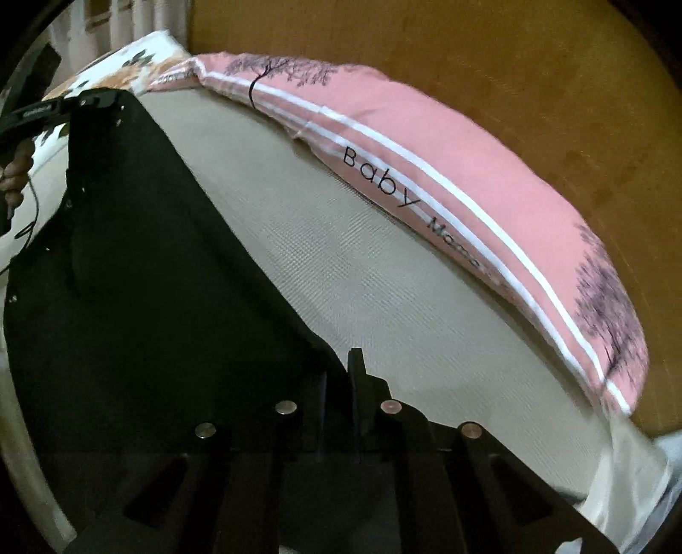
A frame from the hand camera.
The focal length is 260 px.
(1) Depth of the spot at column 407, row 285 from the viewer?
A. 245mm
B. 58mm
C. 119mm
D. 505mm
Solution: A.
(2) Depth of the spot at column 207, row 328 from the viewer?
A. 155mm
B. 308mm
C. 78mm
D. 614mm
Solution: A.
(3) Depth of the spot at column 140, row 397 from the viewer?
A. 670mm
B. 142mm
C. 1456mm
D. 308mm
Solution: B.
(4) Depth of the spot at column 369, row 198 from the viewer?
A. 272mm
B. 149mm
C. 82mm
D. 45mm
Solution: A.
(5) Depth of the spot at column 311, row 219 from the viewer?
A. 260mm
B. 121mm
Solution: A.
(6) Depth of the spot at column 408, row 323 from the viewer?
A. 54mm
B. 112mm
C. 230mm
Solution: C.
